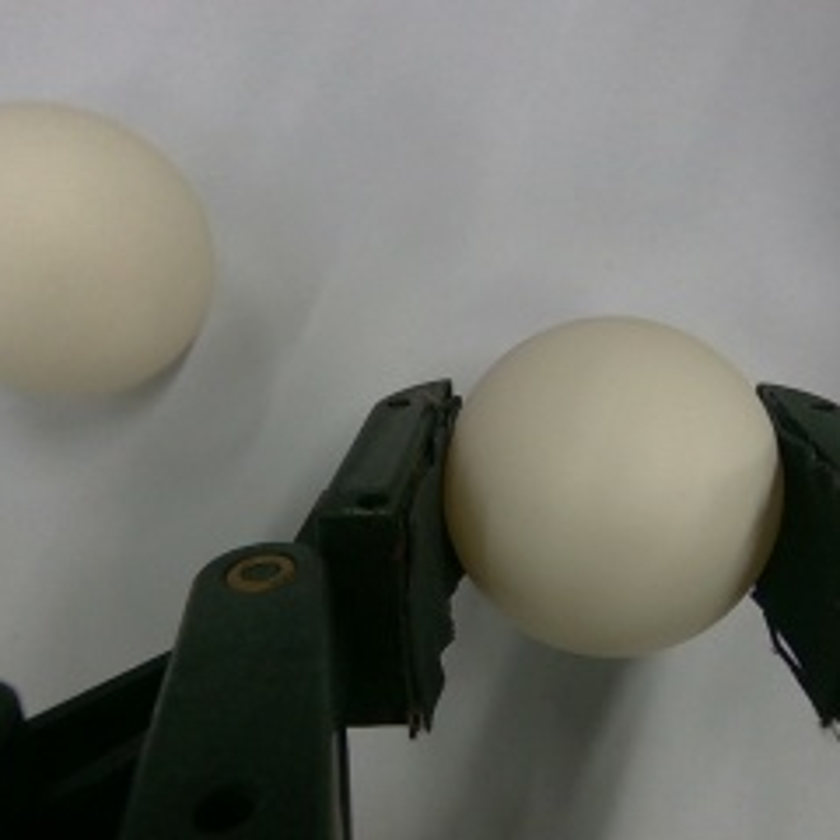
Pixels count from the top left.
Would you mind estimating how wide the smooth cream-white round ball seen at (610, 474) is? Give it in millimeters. About 34 mm across.
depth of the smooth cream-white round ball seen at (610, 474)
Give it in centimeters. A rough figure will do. 7 cm from the camera.
